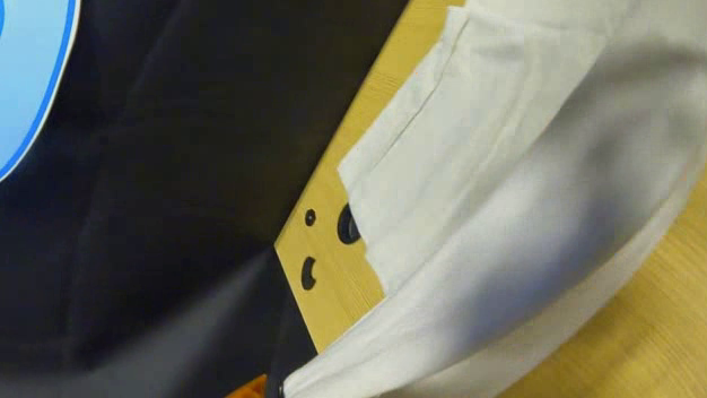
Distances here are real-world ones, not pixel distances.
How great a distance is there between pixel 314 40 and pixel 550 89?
0.25 m

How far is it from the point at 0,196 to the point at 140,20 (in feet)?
0.76

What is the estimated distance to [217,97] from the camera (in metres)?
0.33

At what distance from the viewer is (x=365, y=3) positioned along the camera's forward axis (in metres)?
0.37

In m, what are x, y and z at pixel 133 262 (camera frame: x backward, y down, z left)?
(-0.362, 0.085, 0.256)

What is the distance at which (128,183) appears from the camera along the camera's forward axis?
0.31 m

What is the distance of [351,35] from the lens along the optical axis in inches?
15.27

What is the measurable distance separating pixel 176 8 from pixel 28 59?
138mm

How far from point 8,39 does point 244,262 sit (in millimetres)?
440

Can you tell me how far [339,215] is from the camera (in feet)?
1.41

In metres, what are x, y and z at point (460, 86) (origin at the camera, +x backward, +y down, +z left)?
(-0.324, -0.122, -0.106)

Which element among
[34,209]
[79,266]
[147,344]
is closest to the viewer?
[34,209]

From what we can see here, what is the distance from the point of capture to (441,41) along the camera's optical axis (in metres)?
0.35

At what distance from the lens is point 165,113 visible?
0.30m

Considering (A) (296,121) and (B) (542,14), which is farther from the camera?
(A) (296,121)

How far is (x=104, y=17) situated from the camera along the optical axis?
210 mm

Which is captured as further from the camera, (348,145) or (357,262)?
(348,145)

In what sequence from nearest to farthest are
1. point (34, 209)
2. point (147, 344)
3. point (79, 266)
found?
point (34, 209) < point (79, 266) < point (147, 344)

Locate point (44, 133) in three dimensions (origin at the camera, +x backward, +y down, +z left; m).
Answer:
(-0.226, -0.070, 0.264)

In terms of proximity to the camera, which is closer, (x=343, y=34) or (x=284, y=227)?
(x=343, y=34)

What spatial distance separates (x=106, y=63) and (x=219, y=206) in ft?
0.76

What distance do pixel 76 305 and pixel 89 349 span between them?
0.09m

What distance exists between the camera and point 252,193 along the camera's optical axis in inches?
17.16
